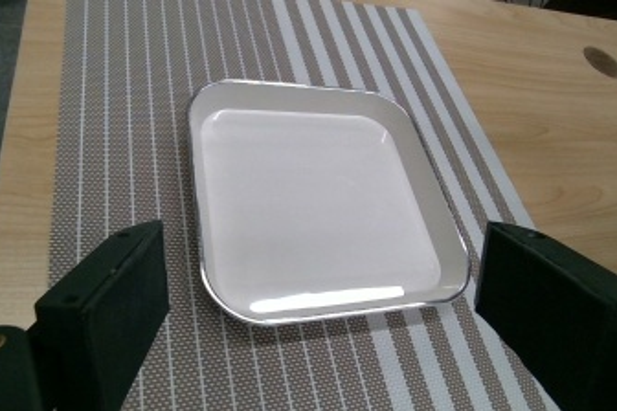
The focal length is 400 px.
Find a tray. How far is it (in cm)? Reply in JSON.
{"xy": [316, 197], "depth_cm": 24.2}
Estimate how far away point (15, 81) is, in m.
0.226
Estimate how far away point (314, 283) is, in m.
0.214
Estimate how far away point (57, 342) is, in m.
0.063
